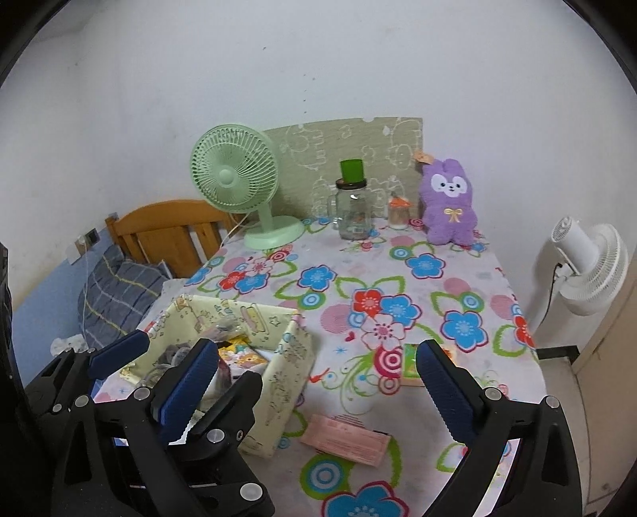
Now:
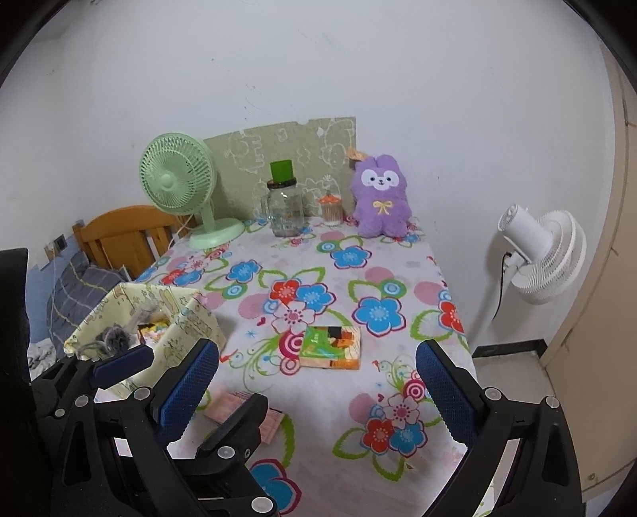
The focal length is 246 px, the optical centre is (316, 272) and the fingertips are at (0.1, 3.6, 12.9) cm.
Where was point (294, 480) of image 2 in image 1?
[402, 498]
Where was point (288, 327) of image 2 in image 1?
[379, 342]
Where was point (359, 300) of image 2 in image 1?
[444, 314]
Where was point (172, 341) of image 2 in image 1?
[277, 374]
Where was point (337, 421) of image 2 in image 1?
[438, 438]
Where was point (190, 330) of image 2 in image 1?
[291, 357]
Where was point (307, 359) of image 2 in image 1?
[410, 379]
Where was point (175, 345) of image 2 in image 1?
[279, 377]
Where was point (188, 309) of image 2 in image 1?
[290, 334]
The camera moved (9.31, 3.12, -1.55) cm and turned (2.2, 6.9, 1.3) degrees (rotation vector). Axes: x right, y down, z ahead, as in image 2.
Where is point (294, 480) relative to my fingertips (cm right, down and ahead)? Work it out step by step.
Match in image 1: (402, 498)
Lens distortion: too large to triangulate
Estimated depth ≈ 17.1 cm
Right of the camera ≈ -2.1 cm
Down from the camera ≈ 19.8 cm
From the fingertips = (right, down, depth) − fingertips = (-2.1, 19.8, 17.1) − (0.1, 3.6, 12.9) = (-2.2, 16.2, 4.2) cm
Between the fingers? no
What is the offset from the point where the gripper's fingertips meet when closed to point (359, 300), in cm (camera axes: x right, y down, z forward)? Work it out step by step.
Match in image 1: (444, 314)
Lens distortion: too large to triangulate
Estimated depth ≈ 38.2 cm
Right of the camera = (x − centre x) × depth ÷ focal length = (359 − 316) × 38.2 ÷ 246 = 6.7 cm
Down from the camera = (y − centre y) × depth ÷ focal length = (300 − 272) × 38.2 ÷ 246 = 4.3 cm
From the fingertips = (right, down, depth) − fingertips = (6.7, 4.3, 38.2) − (0.1, 3.6, 12.9) = (6.6, 0.7, 25.3) cm
Between the fingers? no
